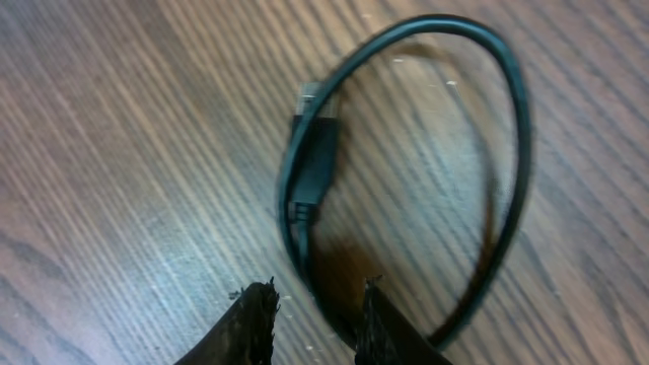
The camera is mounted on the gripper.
How far does the point at [465, 49] lie from the point of view of this shot? No need to be exact. -> 110 mm
The point at [111, 188] and the point at [559, 187]: distance? No need to be exact. -> 160 mm
please estimate depth for the point at [559, 187]
No need to be exact. -> 109 mm
